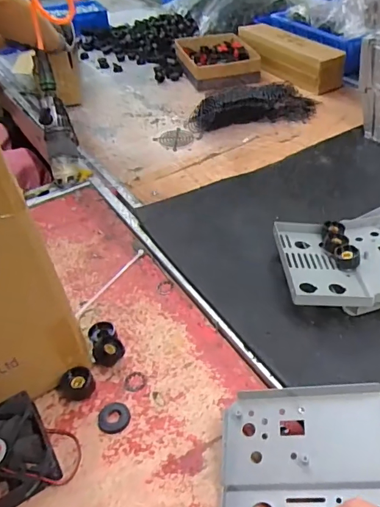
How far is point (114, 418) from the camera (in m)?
0.441
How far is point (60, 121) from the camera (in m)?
0.713
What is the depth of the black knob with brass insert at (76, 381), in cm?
46.2
